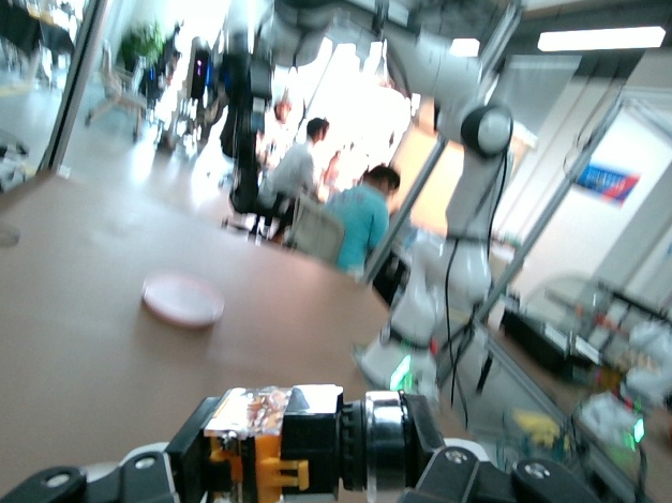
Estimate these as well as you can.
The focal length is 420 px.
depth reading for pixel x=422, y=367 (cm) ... 102.7
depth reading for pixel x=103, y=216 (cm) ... 119.0
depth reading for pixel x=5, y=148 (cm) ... 116.7
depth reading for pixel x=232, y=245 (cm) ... 145.8
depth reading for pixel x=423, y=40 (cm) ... 74.9
